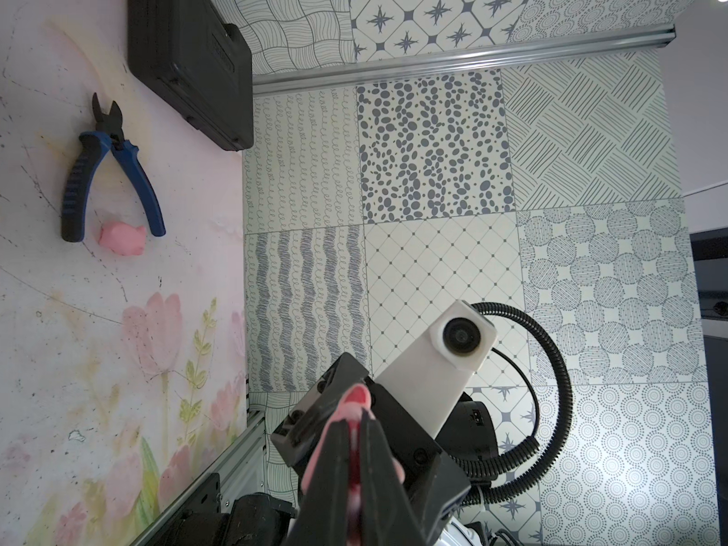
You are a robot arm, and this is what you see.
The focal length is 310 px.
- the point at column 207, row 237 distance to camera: 516 millimetres
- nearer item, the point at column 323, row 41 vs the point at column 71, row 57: The point at column 71, row 57
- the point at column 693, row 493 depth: 658 millimetres
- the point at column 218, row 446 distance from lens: 520 millimetres
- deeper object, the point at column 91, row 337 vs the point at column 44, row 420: The point at column 91, row 337
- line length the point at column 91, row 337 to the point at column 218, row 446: 308 millimetres
